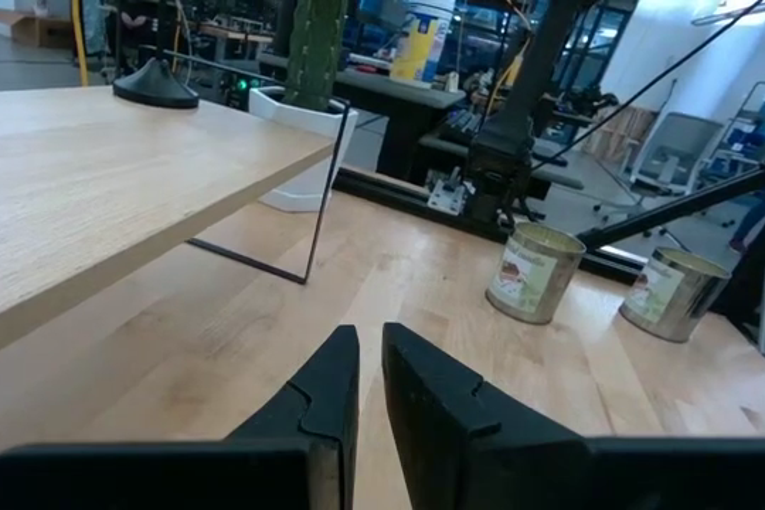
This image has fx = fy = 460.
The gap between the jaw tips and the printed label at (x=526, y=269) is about 41.7 cm.
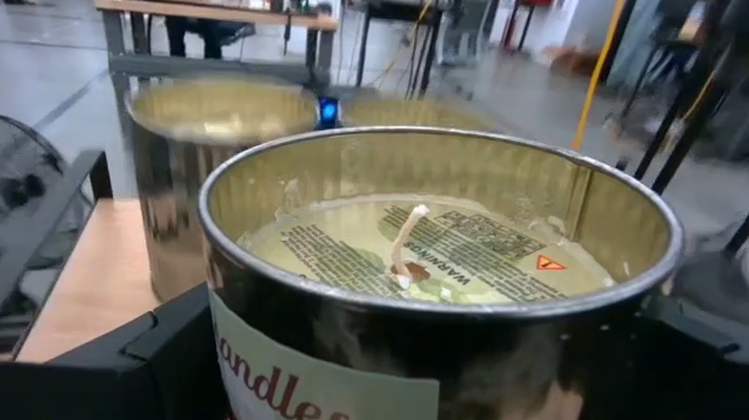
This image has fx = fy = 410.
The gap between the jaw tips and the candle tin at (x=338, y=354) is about 5.7 cm.
